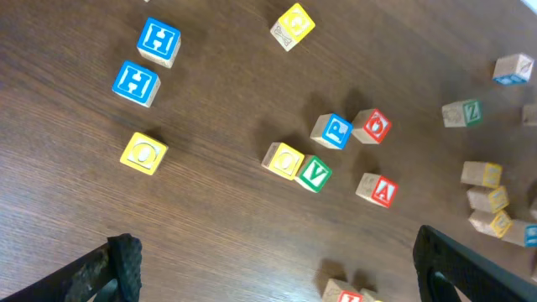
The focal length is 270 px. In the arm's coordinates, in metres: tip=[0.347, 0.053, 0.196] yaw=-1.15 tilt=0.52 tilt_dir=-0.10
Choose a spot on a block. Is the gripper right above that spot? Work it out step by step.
Block: pixel (144, 152)
Going straight down, the gripper lands at: (215, 180)
Error right in the image ≈ -0.066 m
Error up in the image ≈ 0.031 m
Image right, in the arm's axes = (cos(yaw), sin(yaw)) = (cos(-1.15), sin(-1.15)) = (0.408, -0.913)
Image up, in the arm's axes = (-sin(yaw), cos(yaw)) = (0.913, 0.408)
Move = error right × image right + error up × image up = -0.066 × (0.408, -0.913) + 0.031 × (0.913, 0.408) = (0.001, 0.073) m
Target = tip + move = (0.347, 0.053) + (0.001, 0.073) = (0.348, 0.126) m
Distance to move = √(0.001² + 0.073²) = 0.073 m
Lined up (within 0.02 m)? 0.073 ≥ 0.02, so no
